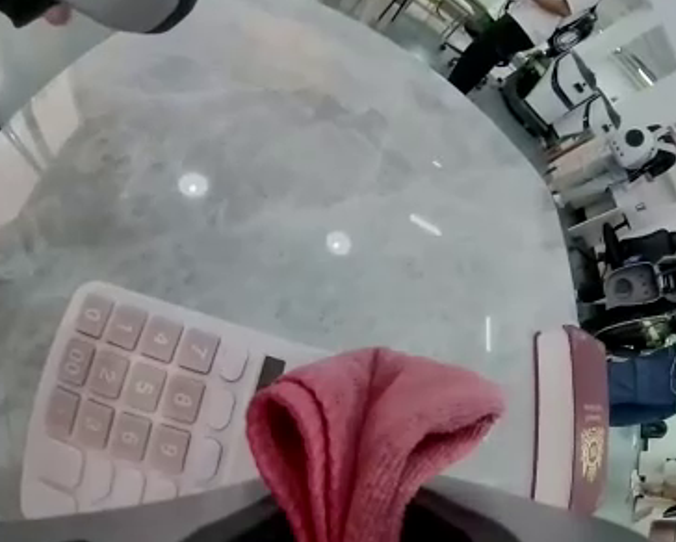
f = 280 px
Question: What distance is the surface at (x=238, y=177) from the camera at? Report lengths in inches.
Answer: 7.1 in

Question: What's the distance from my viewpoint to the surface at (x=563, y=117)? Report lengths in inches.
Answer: 106.3 in

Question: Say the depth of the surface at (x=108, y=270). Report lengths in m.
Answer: 0.127 m

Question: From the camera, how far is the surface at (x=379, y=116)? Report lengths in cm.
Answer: 27.9 cm

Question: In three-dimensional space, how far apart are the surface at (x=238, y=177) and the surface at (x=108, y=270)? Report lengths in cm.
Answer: 9.6 cm

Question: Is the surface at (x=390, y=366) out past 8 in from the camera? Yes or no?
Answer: No

